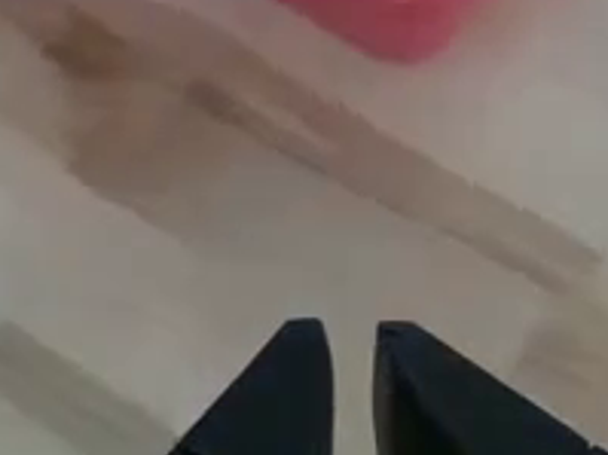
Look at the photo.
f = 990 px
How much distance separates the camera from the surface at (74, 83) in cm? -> 29.3
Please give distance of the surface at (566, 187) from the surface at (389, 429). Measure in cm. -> 18.7
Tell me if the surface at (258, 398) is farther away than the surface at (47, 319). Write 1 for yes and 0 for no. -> 0
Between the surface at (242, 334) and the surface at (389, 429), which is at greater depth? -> surface at (242, 334)
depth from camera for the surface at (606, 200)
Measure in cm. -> 27.3
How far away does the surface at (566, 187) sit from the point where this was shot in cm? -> 27.4
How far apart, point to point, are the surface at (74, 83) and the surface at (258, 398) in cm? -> 22.4
